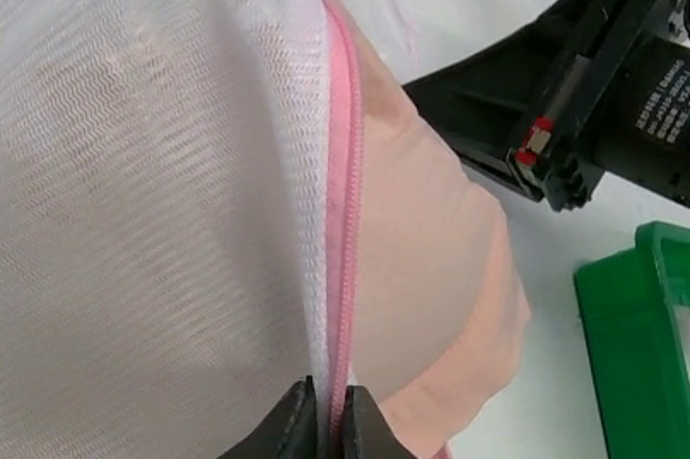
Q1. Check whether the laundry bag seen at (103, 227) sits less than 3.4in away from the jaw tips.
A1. yep

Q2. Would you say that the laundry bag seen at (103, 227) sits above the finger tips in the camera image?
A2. Yep.

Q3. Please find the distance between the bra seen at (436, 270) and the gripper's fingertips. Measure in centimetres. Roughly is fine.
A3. Around 5cm to the bra seen at (436, 270).

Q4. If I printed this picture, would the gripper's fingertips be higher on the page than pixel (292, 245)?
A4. Nope.

